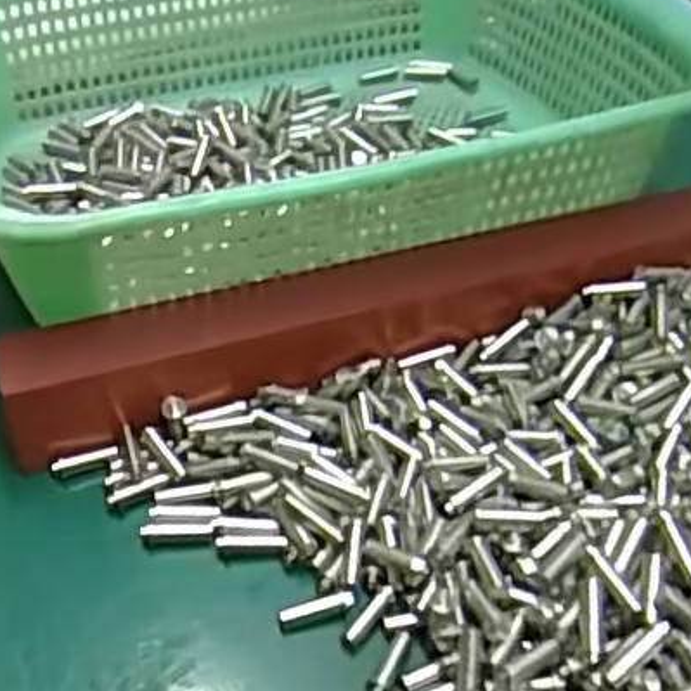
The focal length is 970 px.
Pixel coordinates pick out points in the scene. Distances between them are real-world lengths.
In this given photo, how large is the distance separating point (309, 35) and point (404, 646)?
33.4cm

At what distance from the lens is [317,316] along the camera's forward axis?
0.318 metres

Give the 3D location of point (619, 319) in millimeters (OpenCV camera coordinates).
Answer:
(97, -9, 353)

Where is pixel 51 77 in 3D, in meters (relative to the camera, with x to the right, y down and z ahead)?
(-0.140, -0.128, 0.461)

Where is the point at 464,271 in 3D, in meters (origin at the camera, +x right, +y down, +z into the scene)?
(0.041, -0.026, 0.340)

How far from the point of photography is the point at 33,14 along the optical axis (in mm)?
441

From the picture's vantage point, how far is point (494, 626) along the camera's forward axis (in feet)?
0.835

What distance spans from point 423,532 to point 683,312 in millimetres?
140

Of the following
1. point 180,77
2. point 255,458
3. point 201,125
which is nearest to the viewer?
point 255,458

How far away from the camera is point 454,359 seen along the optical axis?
1.141 ft

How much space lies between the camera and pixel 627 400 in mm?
324

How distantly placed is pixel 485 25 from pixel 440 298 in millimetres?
231

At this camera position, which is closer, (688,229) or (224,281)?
(224,281)

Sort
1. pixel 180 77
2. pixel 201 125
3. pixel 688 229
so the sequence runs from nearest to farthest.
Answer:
pixel 688 229
pixel 201 125
pixel 180 77

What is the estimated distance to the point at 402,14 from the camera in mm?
503

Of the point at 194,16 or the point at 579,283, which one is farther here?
the point at 194,16

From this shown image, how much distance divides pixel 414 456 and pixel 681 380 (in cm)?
9.4

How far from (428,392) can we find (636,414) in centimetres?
6.7

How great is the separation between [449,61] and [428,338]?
0.750 feet

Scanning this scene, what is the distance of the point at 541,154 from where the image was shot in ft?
1.116

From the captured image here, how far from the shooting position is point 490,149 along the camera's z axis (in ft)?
1.046

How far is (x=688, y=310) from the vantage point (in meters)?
0.356

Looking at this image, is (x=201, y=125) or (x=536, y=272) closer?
(x=536, y=272)
